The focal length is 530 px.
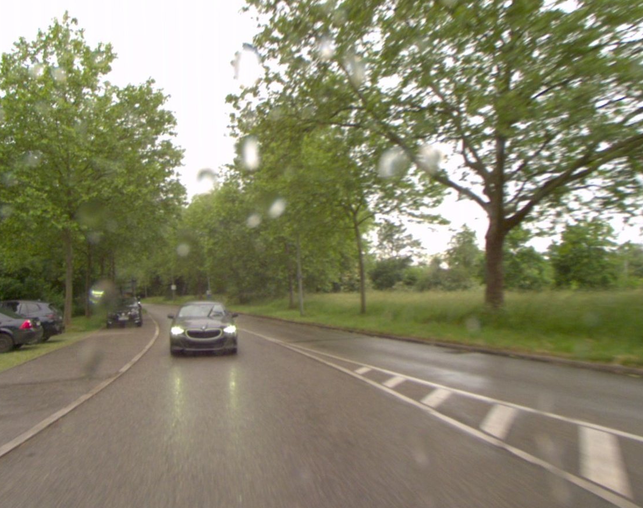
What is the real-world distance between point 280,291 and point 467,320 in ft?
125

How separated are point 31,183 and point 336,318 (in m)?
15.2

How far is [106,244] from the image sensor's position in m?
37.4

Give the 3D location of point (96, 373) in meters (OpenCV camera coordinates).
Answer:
(-5.14, 2.72, 11.32)

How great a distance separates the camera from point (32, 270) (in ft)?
121

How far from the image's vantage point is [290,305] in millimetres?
38520

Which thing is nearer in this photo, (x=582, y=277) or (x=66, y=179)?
(x=66, y=179)

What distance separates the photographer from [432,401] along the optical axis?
8.09 metres

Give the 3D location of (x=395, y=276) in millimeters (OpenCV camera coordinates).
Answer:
(10532, 3656, 81439)

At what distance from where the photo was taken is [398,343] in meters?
17.1

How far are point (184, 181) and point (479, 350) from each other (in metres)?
18.8

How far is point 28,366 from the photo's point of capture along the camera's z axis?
506 inches

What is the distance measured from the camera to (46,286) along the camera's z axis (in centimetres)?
4100

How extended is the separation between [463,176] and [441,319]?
6.24 m

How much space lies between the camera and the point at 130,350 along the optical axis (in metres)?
16.1

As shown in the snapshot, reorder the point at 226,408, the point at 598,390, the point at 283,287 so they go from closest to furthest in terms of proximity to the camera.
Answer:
1. the point at 226,408
2. the point at 598,390
3. the point at 283,287

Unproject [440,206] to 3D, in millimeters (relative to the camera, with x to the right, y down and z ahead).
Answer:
(5668, -2237, 27648)

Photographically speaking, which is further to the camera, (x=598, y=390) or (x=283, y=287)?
(x=283, y=287)

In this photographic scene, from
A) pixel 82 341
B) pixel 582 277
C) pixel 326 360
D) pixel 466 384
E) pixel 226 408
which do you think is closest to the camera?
pixel 226 408

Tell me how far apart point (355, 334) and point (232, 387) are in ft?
36.6

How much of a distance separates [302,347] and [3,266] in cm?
2922

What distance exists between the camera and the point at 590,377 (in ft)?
32.9

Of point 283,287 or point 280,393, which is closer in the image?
point 280,393
